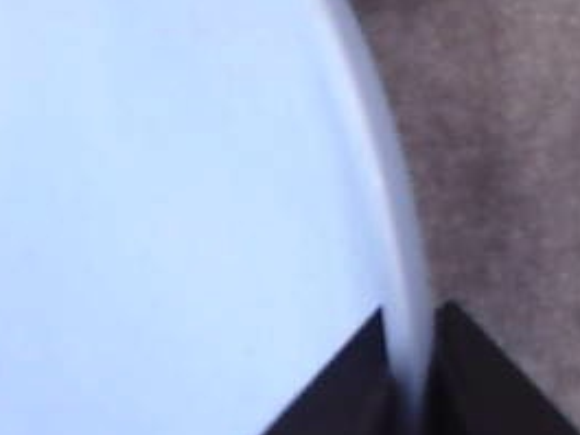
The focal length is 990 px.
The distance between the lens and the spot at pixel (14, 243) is 195 millimeters.
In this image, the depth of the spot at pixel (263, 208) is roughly 144 millimeters.
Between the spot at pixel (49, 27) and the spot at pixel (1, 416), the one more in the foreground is the spot at pixel (49, 27).
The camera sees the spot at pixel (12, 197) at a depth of 193 millimeters.
